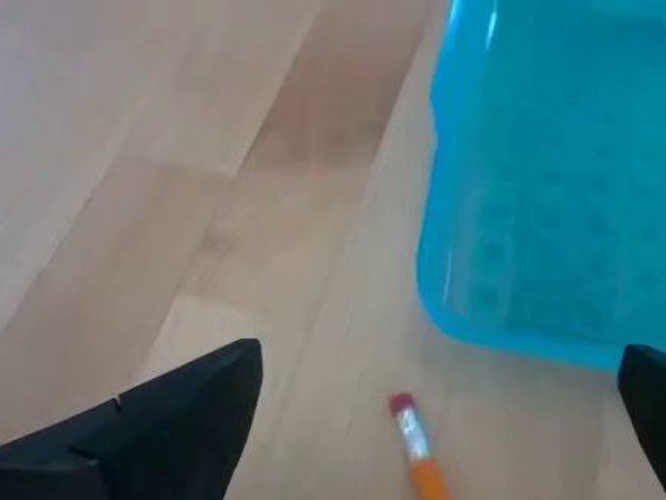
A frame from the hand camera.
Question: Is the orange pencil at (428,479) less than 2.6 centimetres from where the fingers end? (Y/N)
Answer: N

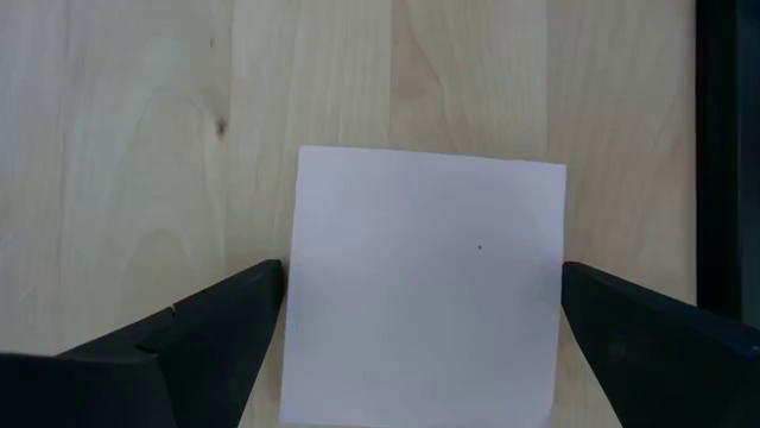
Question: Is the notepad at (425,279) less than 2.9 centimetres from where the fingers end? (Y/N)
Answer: Y

